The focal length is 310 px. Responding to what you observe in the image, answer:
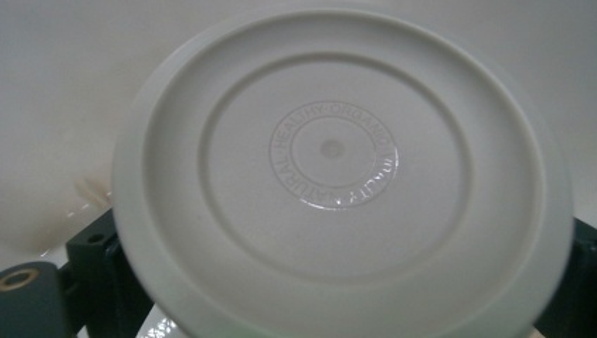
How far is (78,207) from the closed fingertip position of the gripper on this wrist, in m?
0.109

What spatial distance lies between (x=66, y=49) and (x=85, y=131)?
0.032 metres

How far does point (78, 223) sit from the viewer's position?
0.447 feet

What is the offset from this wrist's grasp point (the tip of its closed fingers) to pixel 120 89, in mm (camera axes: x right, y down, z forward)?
(-75, -37, -2)

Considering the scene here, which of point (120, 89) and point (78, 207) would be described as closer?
point (120, 89)

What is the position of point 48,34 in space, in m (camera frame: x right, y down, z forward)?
(-0.074, -0.040, 0.090)

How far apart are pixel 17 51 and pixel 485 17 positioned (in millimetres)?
268

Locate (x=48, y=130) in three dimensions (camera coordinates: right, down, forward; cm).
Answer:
(-8.8, -1.4, 10.7)

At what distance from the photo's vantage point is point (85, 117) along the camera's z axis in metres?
0.112

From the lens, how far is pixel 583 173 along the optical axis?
0.520 ft

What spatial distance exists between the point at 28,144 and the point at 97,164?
24 mm

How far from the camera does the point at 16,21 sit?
0.277ft

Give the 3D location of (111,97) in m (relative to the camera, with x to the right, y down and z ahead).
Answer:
(-0.070, -0.027, 0.113)

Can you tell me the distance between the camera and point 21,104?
97mm

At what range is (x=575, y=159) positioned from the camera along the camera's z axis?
16.3cm

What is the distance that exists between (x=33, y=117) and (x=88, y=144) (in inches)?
0.79

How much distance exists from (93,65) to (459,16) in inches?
9.35

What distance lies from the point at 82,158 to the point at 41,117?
0.023 m

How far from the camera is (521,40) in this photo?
0.211 metres

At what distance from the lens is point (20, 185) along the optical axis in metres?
0.112

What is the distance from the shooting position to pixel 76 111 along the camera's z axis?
4.28 inches

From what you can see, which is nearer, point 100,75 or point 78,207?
point 100,75
